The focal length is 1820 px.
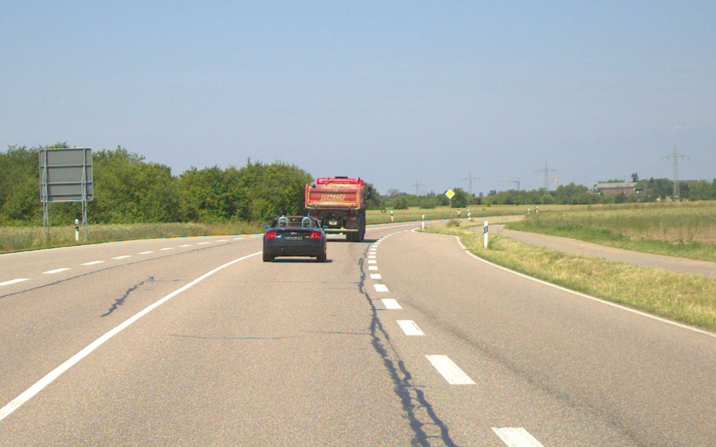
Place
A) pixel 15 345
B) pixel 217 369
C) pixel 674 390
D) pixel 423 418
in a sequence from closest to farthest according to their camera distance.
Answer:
pixel 423 418 → pixel 674 390 → pixel 217 369 → pixel 15 345

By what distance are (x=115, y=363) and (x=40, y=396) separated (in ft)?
10.1

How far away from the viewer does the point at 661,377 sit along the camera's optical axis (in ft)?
55.0

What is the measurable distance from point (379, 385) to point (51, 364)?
11.4ft

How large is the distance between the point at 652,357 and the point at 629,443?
697 centimetres

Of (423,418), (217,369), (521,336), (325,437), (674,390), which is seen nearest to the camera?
(325,437)

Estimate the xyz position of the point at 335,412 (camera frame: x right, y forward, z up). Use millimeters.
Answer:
(-164, 13592, -1404)

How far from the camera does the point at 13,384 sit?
1541cm

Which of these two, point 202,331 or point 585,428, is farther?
point 202,331

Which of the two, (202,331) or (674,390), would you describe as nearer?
(674,390)

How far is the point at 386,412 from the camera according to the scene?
13.7m

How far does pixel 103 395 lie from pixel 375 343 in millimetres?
6381

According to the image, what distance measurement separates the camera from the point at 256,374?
16.6m

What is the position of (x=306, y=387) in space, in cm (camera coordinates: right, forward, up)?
(-44, 1553, -139)

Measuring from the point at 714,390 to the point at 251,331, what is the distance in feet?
25.5

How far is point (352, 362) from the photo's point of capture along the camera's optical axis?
18.1m

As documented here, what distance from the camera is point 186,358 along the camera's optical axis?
59.9 feet

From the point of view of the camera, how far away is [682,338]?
855 inches

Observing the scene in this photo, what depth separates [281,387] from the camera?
50.7ft

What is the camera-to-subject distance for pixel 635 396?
15065 mm

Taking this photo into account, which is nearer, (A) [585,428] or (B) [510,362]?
(A) [585,428]

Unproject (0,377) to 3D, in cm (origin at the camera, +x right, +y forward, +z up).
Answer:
(-313, 1588, -134)

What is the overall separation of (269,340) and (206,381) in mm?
4886
